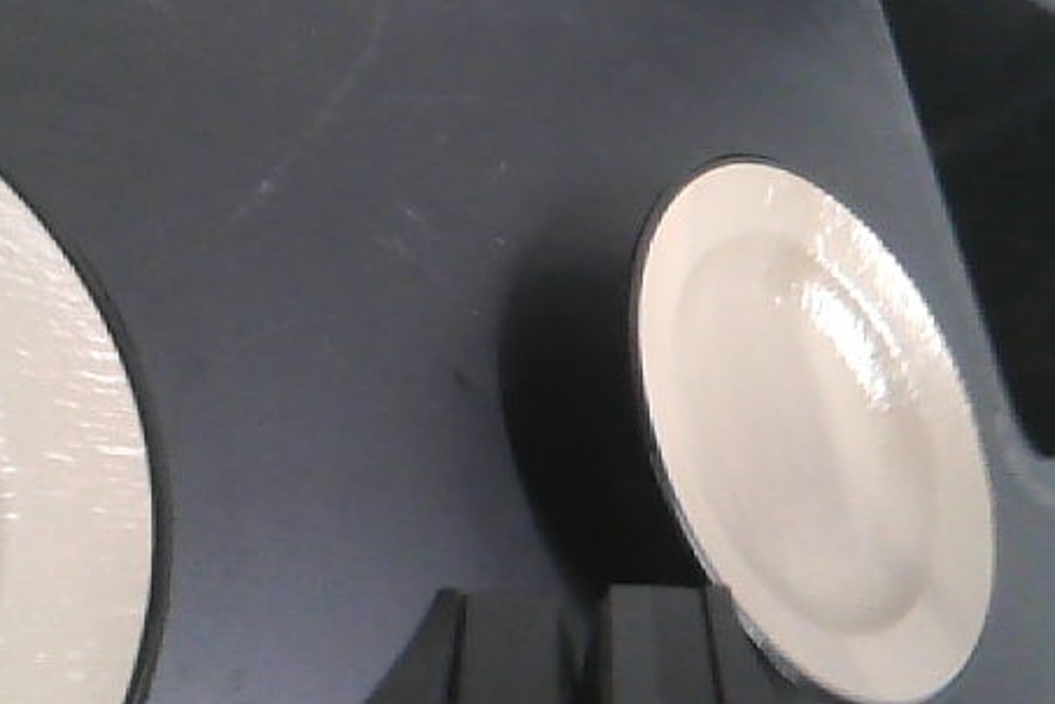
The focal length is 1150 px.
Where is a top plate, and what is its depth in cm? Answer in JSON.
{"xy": [811, 420], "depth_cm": 48.3}
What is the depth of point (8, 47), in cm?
33.2
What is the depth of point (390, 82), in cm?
43.1
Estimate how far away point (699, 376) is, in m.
0.439
